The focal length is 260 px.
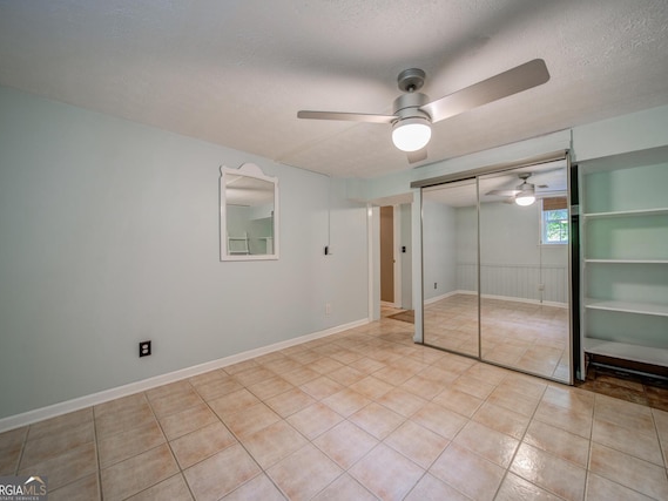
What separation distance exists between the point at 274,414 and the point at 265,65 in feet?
7.75

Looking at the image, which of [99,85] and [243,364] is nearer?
[99,85]

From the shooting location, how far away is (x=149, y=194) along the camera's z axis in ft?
8.03

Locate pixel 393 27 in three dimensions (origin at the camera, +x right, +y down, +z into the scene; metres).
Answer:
(0.30, -1.08, 1.25)

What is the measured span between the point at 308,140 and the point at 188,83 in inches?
42.2

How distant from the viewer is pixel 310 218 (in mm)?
3639

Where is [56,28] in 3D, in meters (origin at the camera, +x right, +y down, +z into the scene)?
(-1.36, -1.10, 1.38)

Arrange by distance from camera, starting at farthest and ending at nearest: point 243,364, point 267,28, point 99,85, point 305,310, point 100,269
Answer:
1. point 305,310
2. point 243,364
3. point 100,269
4. point 99,85
5. point 267,28

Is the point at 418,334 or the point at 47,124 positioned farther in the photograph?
the point at 418,334

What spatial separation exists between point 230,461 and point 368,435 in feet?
2.76

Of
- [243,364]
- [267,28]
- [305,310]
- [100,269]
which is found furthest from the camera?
[305,310]

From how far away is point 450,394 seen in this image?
7.09ft

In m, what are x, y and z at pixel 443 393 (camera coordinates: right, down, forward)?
(0.94, 1.22, 2.18)

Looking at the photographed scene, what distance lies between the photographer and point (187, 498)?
4.44ft

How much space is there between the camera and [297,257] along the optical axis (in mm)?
3498

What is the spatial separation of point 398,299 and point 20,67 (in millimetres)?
5281

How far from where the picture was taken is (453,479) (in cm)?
136

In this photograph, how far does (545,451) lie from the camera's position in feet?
4.97

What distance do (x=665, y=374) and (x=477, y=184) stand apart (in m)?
2.43

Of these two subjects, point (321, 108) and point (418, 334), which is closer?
point (321, 108)

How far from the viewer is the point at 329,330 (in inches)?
151

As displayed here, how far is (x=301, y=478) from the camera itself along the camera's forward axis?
4.69ft

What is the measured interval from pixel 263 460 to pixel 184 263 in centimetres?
185
